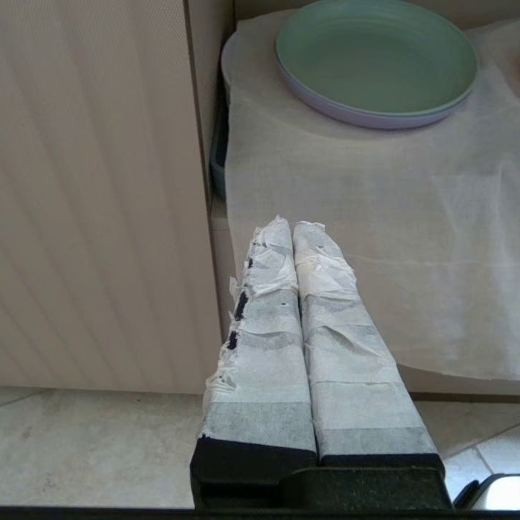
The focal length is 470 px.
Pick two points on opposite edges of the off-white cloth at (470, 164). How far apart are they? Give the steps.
Real span: about 38.2 cm
Opposite edges: (466, 375), (474, 30)
Span in the image = sqrt((474 - 466)^2 + (375 - 30)^2) = 345 px
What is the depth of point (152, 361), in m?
0.603
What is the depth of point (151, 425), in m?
0.706
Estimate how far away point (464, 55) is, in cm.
45.0
